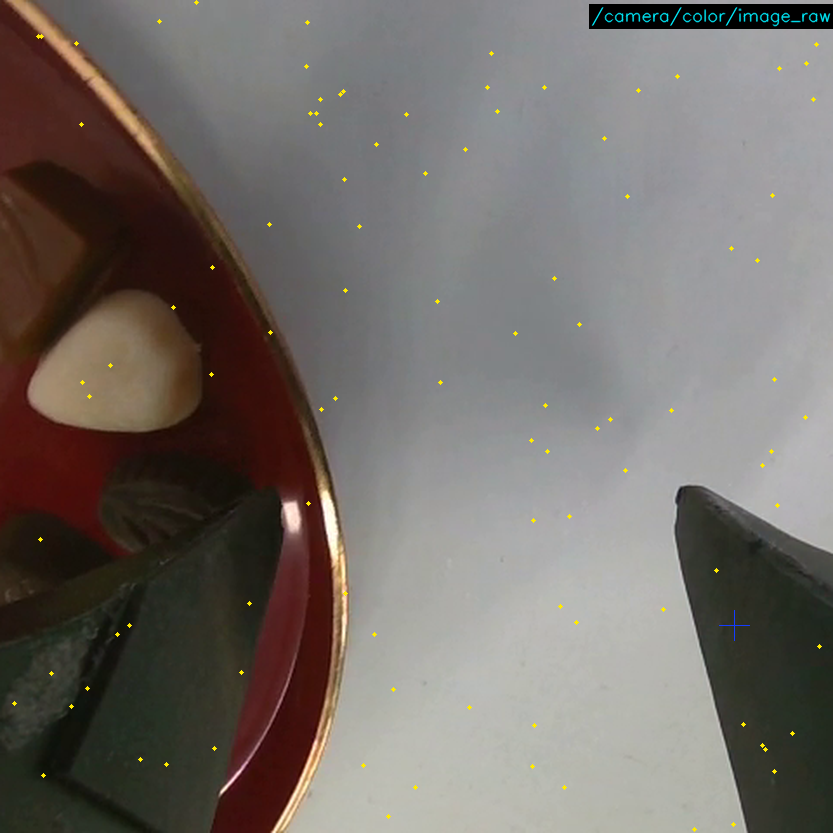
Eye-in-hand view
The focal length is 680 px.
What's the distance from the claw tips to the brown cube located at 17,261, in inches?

I estimate 4.0 inches.

